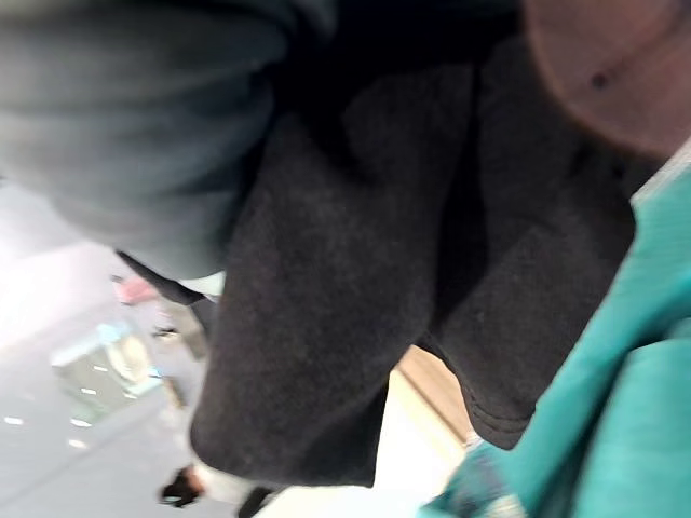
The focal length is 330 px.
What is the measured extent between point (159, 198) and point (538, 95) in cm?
8.5

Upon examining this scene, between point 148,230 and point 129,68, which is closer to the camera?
point 129,68

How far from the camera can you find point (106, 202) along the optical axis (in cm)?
6.3

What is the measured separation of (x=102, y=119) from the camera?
0.050 meters

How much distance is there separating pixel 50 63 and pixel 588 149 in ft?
0.373

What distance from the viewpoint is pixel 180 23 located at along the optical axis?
0.050m

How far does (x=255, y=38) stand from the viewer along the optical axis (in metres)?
0.051

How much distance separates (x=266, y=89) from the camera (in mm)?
64

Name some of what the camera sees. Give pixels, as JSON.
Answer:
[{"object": "black cloth", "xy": [357, 291]}]

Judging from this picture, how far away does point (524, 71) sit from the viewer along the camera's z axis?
7.2cm

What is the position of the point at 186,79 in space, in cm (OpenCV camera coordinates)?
(-2.7, -3.4, 5.8)

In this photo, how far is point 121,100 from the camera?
4.9cm

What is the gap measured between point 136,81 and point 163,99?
1.1 centimetres

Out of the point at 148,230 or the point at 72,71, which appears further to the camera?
the point at 148,230

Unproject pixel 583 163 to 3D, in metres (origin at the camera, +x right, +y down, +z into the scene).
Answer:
(0.064, -0.028, 0.085)

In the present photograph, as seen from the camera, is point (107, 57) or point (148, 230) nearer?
point (107, 57)

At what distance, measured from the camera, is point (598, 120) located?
89 millimetres

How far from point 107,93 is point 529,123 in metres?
0.083
